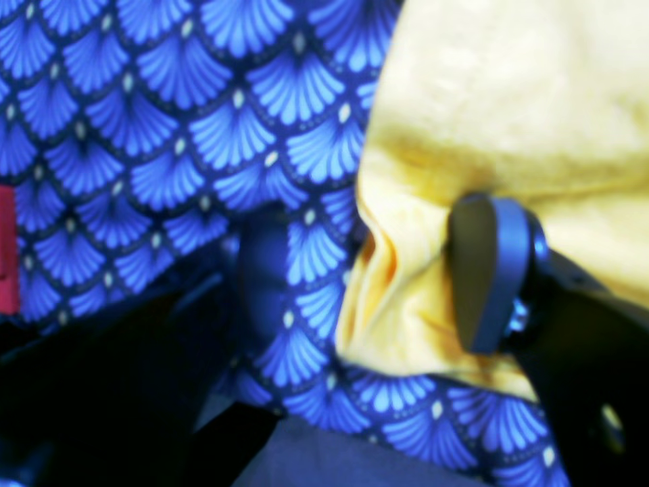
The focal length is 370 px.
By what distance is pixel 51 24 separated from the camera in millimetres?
146

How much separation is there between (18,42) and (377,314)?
16.6 cm

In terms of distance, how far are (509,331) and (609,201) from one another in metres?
0.048

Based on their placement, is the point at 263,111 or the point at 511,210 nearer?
the point at 511,210

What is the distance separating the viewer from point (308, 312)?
0.424 feet

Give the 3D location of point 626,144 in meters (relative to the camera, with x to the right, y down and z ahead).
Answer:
(0.079, -0.026, 0.087)

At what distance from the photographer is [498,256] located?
73 millimetres

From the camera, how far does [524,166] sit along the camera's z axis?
0.309ft

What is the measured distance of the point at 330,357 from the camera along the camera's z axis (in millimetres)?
129

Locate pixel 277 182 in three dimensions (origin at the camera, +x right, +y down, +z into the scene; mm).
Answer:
(-15, -20, 126)

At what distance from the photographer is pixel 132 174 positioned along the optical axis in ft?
0.472

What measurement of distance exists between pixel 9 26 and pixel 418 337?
0.186m

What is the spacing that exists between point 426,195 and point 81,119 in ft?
0.425

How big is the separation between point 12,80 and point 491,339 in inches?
7.53

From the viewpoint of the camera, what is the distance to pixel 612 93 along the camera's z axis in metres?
0.090

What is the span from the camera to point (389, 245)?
0.322 ft

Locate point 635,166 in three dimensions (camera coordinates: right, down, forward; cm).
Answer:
(8.1, -2.0, 8.5)

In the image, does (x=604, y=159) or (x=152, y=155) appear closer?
(x=604, y=159)

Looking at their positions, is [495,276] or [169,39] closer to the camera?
[495,276]

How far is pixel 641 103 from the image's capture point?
8.7cm

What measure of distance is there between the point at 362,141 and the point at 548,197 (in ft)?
0.187
